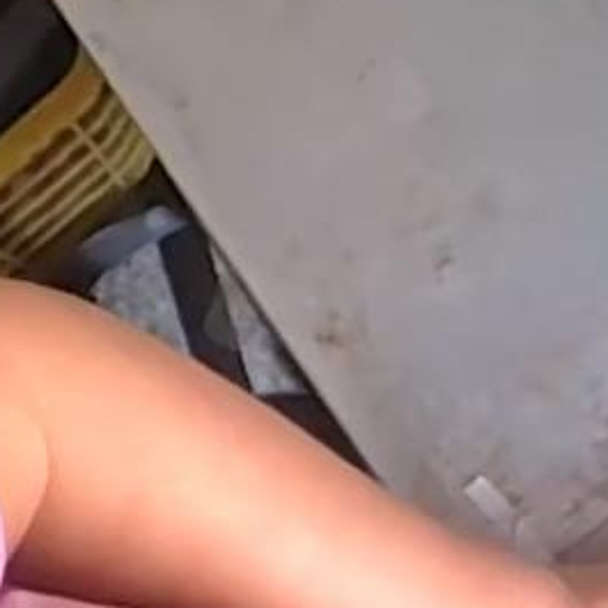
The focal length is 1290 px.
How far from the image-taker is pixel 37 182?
89.2 centimetres

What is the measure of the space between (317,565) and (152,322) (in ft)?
2.46

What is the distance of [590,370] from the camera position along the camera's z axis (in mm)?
461

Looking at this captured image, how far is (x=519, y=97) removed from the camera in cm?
46.6

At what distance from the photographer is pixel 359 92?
0.47m

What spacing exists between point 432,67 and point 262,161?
2.73 inches

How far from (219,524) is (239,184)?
160mm

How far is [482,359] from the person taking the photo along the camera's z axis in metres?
0.47

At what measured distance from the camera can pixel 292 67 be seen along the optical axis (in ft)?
1.56

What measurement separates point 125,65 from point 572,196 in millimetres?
166

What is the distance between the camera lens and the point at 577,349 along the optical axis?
0.46m

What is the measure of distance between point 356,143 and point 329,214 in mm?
27

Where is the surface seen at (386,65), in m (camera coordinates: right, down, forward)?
(0.030, -0.085, 0.471)

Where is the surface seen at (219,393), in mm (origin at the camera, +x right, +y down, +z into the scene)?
(-23, 25, 361)

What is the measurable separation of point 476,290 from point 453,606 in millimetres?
128

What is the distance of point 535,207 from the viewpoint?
467mm

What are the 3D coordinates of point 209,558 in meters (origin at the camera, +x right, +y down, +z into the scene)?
(-0.026, 0.069, 0.349)

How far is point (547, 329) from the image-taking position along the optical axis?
46.6cm
